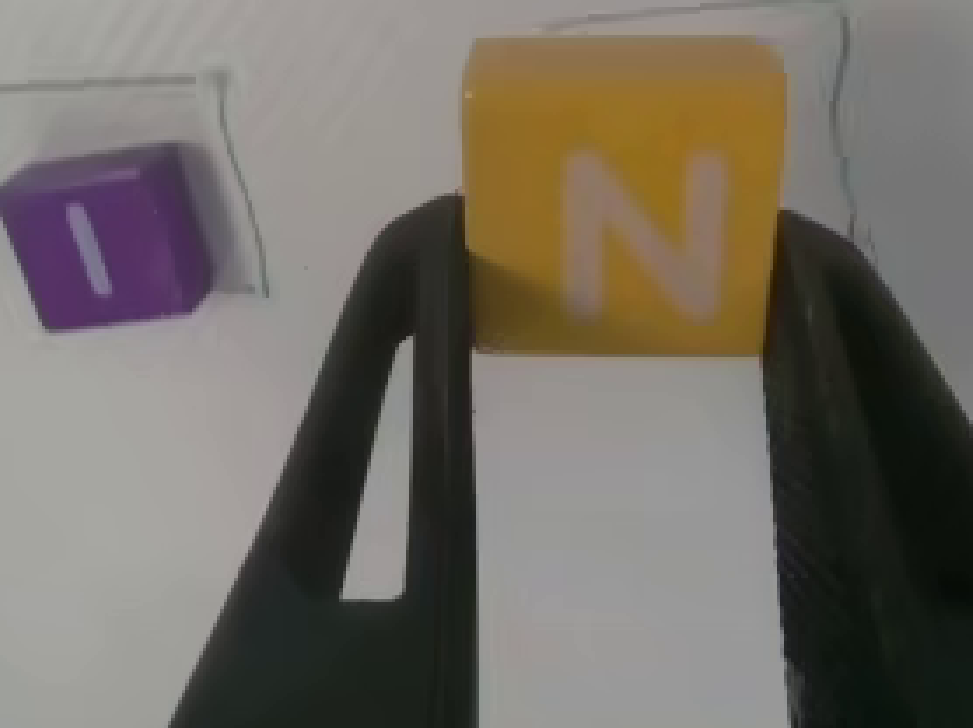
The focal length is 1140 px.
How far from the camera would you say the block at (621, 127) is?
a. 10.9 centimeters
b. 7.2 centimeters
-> a
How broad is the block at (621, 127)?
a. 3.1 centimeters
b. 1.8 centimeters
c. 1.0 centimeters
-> a
